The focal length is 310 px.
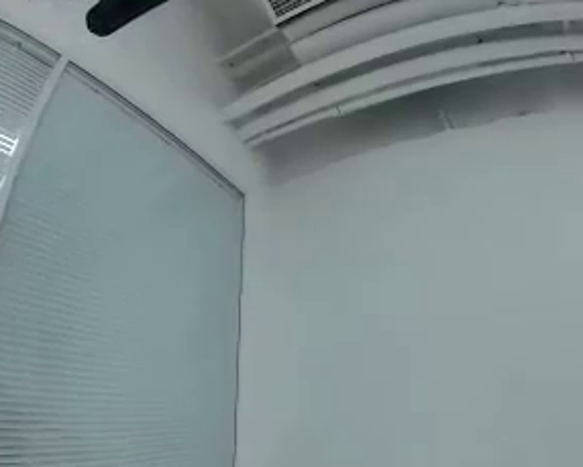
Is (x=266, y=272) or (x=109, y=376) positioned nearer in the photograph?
(x=109, y=376)

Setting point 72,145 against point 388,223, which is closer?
point 72,145

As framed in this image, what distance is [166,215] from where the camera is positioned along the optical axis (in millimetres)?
1202

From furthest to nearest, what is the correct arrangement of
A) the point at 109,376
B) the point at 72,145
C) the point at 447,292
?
the point at 447,292
the point at 72,145
the point at 109,376

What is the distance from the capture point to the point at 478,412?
1033mm

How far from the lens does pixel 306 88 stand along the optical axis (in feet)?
5.702

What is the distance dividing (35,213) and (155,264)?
45.8cm

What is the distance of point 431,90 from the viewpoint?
6.211 feet

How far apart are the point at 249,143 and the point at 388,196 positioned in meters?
0.855

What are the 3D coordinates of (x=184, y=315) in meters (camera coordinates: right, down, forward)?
(-0.418, 0.305, 1.131)

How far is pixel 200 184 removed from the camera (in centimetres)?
146.6

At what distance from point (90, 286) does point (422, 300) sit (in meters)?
1.330

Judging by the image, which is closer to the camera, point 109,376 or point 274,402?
point 109,376

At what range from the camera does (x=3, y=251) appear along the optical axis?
61.0 cm

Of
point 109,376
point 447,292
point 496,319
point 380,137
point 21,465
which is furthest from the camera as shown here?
point 380,137

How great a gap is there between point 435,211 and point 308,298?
76.7 cm

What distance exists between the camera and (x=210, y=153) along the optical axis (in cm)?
159.1

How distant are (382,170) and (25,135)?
1627 millimetres

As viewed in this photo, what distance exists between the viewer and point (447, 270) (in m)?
1.375

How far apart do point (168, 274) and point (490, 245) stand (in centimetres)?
138.2

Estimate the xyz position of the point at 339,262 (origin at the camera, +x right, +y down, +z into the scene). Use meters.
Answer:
(0.251, 0.142, 1.641)

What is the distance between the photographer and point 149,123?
1.266 meters

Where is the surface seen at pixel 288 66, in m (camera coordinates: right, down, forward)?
(0.005, -1.034, 1.947)
